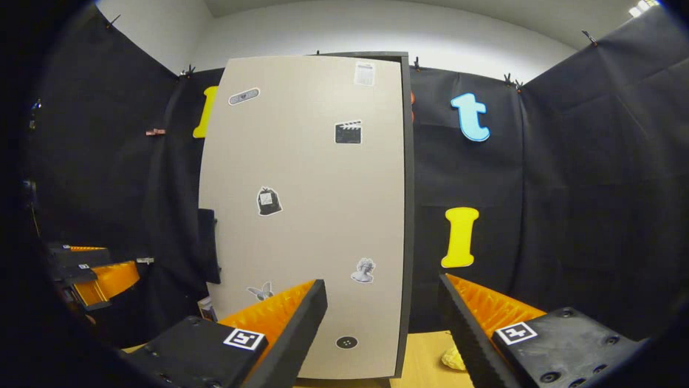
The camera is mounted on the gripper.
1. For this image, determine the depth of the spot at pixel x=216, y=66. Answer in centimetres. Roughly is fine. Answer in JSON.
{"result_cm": 109}
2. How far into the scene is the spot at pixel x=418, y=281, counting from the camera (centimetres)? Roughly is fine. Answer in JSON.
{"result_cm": 98}
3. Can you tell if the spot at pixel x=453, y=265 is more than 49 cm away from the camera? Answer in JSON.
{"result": true}
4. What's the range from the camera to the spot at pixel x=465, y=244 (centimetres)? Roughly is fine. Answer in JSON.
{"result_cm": 98}
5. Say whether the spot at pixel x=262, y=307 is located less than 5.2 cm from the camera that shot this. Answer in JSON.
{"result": false}
